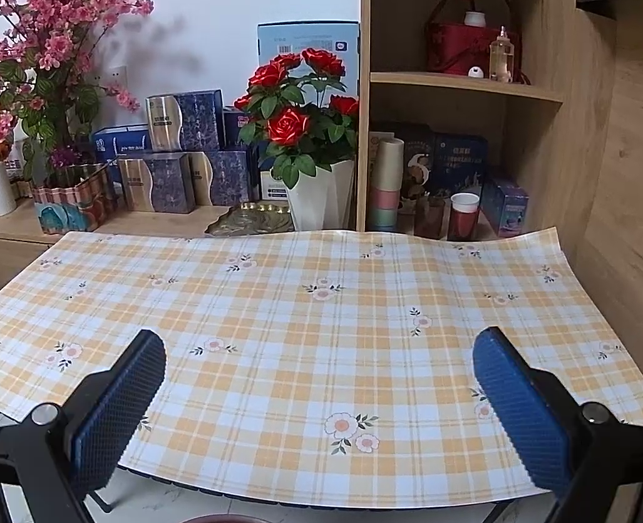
Prompt: Tell me the distance from the viewpoint to point (27, 236). Answer in a sentence.
Response: That's 37.2 inches.

Prompt: Tell me the distance from the viewpoint to point (618, 231). Answer in a sentence.
Response: That's 24.3 inches.

Prompt: Tell me the distance from the viewpoint to point (36, 22). Answer in a sentence.
Response: That's 27.1 inches.

Prompt: Tell me the distance from the viewpoint to point (153, 222). Answer in a sentence.
Response: That's 39.1 inches.

Prompt: Tell me the distance from the viewpoint to point (128, 414). Answer in a sentence.
Response: That's 3.4 inches.

Prompt: Tell me the distance from the viewpoint to point (433, 277). Answer in a sentence.
Response: That's 27.5 inches.

